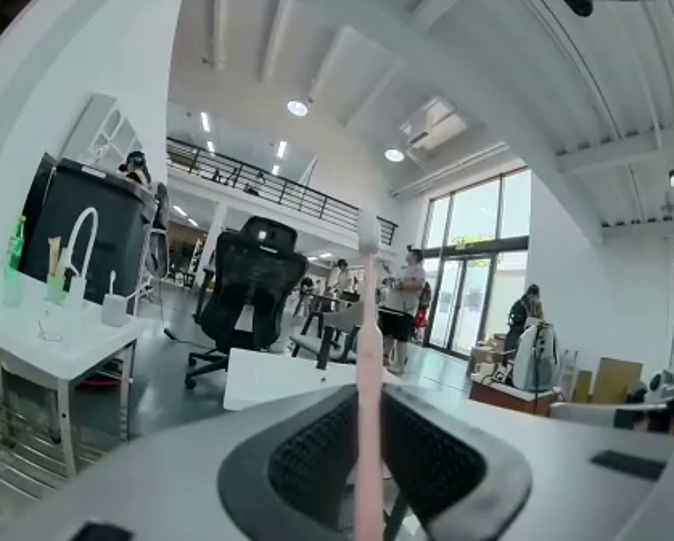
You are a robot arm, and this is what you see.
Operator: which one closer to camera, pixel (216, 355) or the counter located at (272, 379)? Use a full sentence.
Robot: Between the counter located at (272, 379) and pixel (216, 355), the nearer to the camera turns out to be the counter located at (272, 379).
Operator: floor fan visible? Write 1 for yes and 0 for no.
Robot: 0
